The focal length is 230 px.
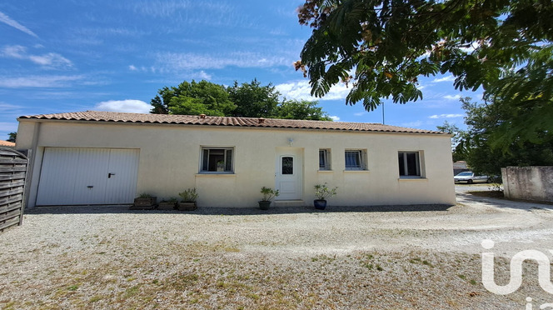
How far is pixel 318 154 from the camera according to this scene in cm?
975

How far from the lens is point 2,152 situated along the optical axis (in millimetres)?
4772

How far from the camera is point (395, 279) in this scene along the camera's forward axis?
10.6 feet

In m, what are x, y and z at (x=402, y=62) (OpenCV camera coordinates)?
(2.10, -1.55, 3.79)

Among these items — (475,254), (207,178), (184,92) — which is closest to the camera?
(475,254)

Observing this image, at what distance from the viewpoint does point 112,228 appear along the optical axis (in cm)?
556

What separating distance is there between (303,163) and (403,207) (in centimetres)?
443

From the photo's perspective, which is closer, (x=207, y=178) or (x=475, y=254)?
(x=475, y=254)

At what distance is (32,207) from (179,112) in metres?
15.2

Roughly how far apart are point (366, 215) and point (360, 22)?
22.7 feet

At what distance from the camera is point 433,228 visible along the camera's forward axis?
6201 millimetres

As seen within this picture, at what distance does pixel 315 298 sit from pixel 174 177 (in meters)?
7.34

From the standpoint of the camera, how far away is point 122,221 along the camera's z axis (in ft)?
20.7

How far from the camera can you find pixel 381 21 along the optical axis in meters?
2.72

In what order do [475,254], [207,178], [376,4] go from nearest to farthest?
[376,4] < [475,254] < [207,178]

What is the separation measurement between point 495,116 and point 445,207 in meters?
9.46

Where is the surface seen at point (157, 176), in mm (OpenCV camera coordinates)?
(-4344, 766, 8601)

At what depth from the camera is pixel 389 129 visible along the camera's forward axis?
11016mm

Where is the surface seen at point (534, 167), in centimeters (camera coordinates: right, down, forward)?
(1376, 67, 1227)

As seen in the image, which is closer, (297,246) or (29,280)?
(29,280)

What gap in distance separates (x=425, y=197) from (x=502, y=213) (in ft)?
8.11

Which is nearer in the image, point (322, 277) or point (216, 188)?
point (322, 277)

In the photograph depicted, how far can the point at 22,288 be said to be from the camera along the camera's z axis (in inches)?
113
